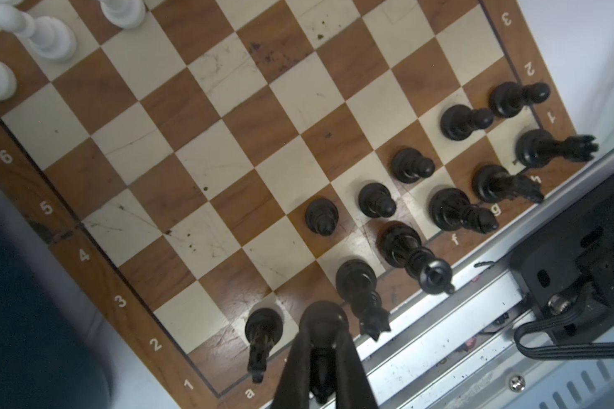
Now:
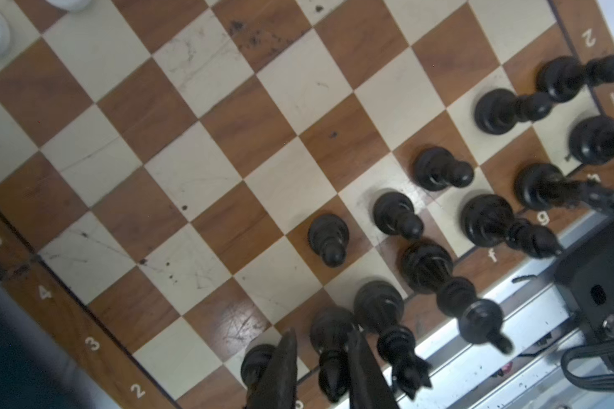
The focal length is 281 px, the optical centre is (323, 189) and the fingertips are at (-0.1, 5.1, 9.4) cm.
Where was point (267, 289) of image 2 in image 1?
[269, 260]
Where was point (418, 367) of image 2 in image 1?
[380, 315]
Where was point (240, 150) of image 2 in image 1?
[253, 144]
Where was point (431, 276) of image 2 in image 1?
[401, 249]
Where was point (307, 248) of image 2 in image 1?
[303, 226]
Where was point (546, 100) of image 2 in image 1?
[490, 113]
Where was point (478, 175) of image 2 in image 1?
[442, 172]
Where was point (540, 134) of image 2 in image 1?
[493, 142]
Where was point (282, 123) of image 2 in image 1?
[287, 124]
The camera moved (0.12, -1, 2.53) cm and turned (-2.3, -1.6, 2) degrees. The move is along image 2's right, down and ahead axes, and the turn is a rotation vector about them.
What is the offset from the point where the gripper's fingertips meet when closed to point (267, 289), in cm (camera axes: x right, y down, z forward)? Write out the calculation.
In image 1: (269, 260)
Lens distortion: small
Without the rotation = (269, 260) rotated by (2.3, 1.6, -2) degrees = (280, 249)
Shift in y = 249 - 289 = -40 px
Pixels from centre = 249 - 189 = 60 px
Depth = (focal length * move down - pixels from centre * move ahead) / shift = (281 * (-1) - 60 * 2.53) / (-40) = (-281 - 151.8) / (-40) = -432.8 / (-40) = 10.8 cm
Right of the camera ≈ -2.2 cm
Down from the camera ≈ 3.6 cm
Offset = (right, down, depth) - fingertips = (-2.2, 3.6, 10.8) - (-0.1, 5.1, 9.4) = (-2.1, -1.5, 1.4) cm
Would the fingertips close on that exact spot? no
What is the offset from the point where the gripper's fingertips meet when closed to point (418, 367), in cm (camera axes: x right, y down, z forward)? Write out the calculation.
In image 1: (380, 315)
Lens distortion: small
Without the rotation = (380, 315) rotated by (2.3, 1.6, -2) degrees = (391, 300)
Shift in y = 300 - 367 = -67 px
Pixels from centre = 300 - 189 = 111 px
Depth = (focal length * move down - pixels from centre * move ahead) / shift = (281 * (-1) - 111 * 2.53) / (-67) = (-281 - 280.83) / (-67) = -561.83 / (-67) = 8.4 cm
Right of the camera ≈ 2.8 cm
Down from the camera ≈ 5.0 cm
Offset = (right, down, depth) - fingertips = (2.8, 5.0, 8.4) - (-0.1, 5.1, 9.4) = (2.9, -0.1, -1.0) cm
Would the fingertips close on that exact spot? maybe
